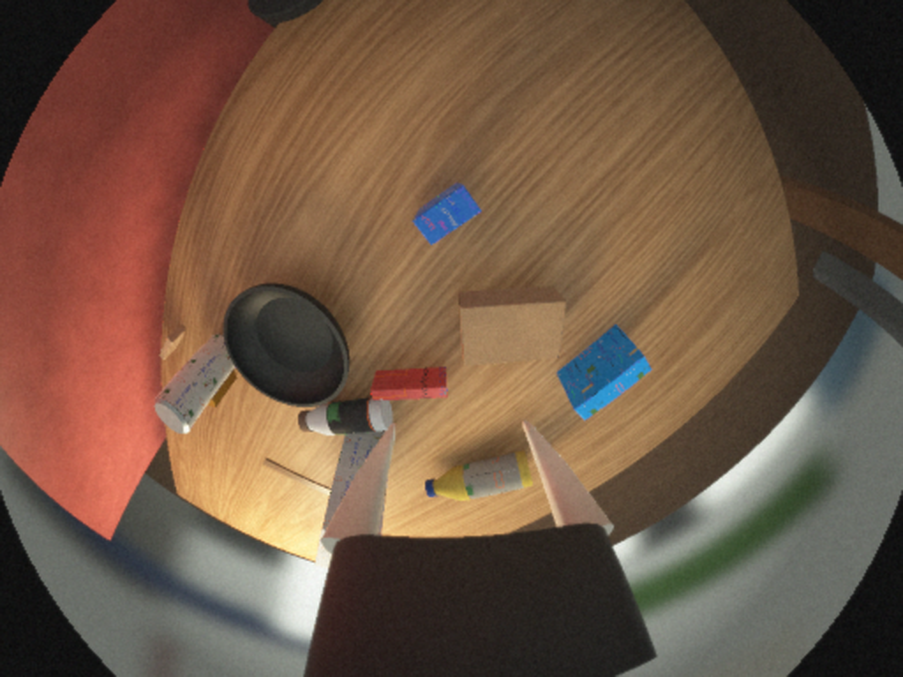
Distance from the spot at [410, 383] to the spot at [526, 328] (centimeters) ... 13.7 centimeters
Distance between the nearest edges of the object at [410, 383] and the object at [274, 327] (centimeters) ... 2.8 centimeters
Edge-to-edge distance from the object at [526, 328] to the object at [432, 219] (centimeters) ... 6.9 centimeters
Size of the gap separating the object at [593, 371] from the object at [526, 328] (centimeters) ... 4.8 centimeters
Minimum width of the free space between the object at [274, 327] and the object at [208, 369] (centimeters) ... 2.1 centimeters
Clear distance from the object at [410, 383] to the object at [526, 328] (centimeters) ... 3.3 centimeters
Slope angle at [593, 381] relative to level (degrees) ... 89°
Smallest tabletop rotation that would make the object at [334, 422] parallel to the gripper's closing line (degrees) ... 12°
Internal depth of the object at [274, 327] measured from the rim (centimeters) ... 3.4 centimeters
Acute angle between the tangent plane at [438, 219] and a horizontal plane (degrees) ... 1°
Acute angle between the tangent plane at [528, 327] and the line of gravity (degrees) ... 90°
